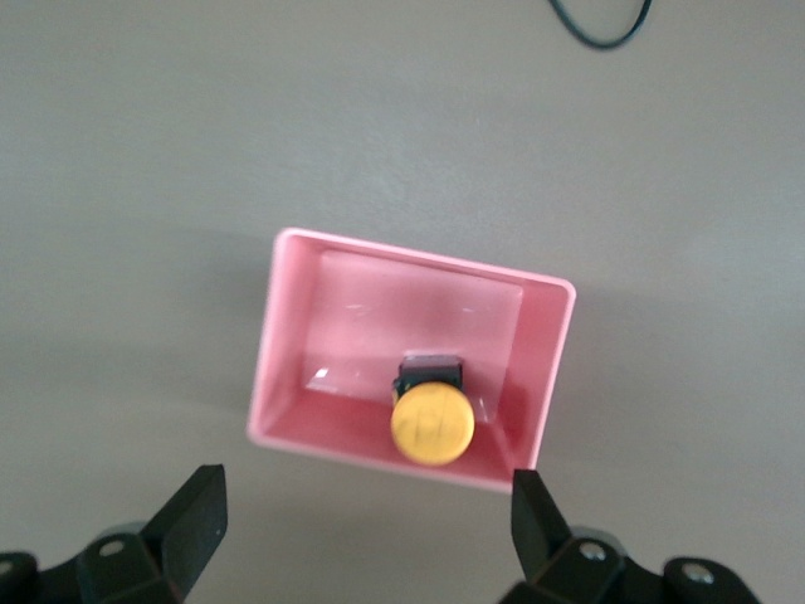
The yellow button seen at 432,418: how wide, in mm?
Approximately 39 millimeters.
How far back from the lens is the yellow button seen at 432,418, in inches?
I'd say 9 inches.
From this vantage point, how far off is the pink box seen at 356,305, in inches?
I'd estimate 12 inches.
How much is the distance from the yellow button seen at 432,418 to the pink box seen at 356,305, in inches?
~4 inches
